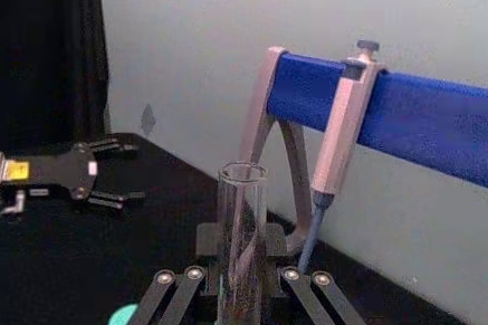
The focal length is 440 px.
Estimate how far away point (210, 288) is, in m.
0.14
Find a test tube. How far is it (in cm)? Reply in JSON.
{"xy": [242, 264], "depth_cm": 14.3}
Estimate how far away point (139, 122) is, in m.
1.02
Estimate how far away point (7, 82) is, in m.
1.02
